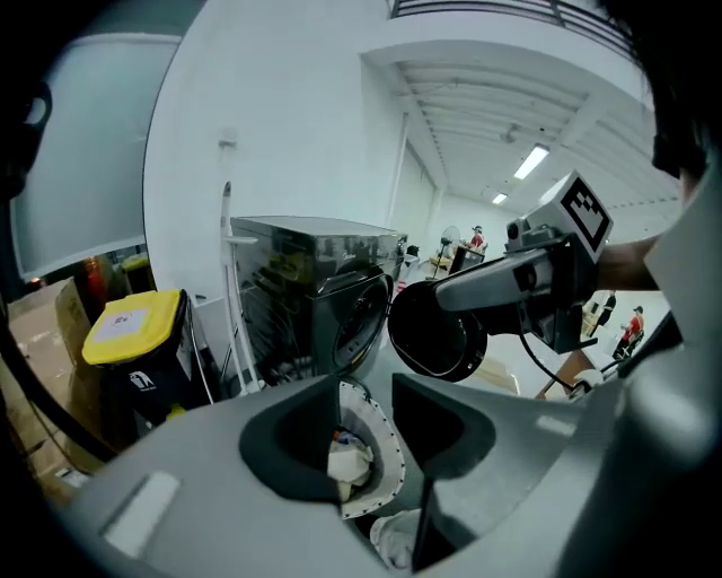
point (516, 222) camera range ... 13.5 centimeters
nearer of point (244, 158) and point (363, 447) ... Point (363, 447)
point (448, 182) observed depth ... 448.6 centimeters
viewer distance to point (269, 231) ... 38.8 centimeters
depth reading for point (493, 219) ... 439.7 centimeters
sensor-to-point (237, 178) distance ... 63.5 centimeters
